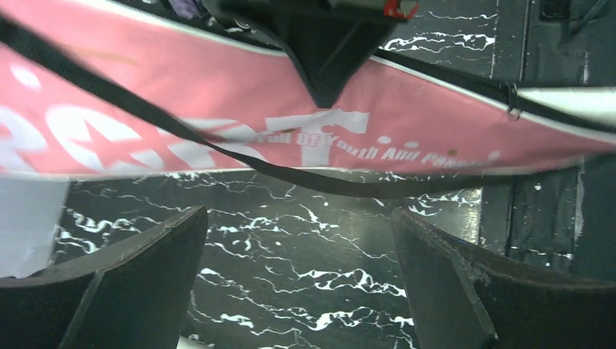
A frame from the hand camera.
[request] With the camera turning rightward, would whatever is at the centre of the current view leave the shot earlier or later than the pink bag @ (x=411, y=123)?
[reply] earlier
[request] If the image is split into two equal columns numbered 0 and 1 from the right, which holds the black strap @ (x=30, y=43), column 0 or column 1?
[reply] column 1
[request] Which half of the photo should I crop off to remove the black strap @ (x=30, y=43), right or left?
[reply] left
